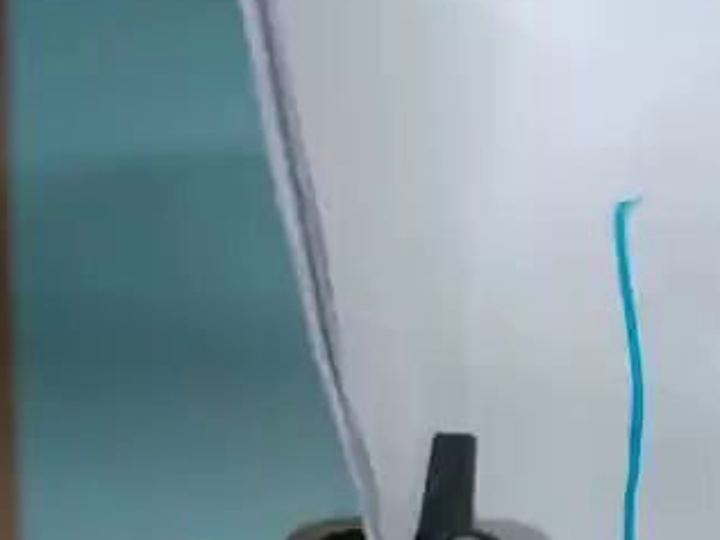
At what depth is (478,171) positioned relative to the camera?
0.904 feet

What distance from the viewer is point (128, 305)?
1.108 feet

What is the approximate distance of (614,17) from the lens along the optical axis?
27.1 cm

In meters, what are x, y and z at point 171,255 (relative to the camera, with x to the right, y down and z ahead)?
(-0.067, -0.006, 0.332)

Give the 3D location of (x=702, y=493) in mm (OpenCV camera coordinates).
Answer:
(115, 75, 289)

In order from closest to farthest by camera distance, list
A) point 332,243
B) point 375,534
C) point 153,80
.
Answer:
point 375,534
point 332,243
point 153,80

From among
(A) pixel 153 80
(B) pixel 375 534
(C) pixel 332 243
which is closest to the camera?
(B) pixel 375 534

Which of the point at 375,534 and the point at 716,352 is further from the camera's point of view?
the point at 716,352

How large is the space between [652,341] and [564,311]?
32 mm

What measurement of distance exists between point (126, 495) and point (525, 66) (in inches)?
8.59

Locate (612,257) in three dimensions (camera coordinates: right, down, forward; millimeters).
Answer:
(82, -4, 279)

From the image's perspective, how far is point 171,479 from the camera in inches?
13.73

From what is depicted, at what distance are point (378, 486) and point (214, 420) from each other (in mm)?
215

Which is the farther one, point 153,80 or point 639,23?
point 153,80

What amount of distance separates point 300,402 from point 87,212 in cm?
10.4

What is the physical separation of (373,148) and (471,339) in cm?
6.7

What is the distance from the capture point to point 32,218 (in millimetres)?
336

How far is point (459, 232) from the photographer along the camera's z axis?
27.7 cm

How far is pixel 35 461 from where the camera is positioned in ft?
1.163

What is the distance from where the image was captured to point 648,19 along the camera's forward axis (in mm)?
271

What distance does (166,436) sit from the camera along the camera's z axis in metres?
0.346

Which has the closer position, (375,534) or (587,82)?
(375,534)

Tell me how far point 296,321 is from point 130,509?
9.7cm
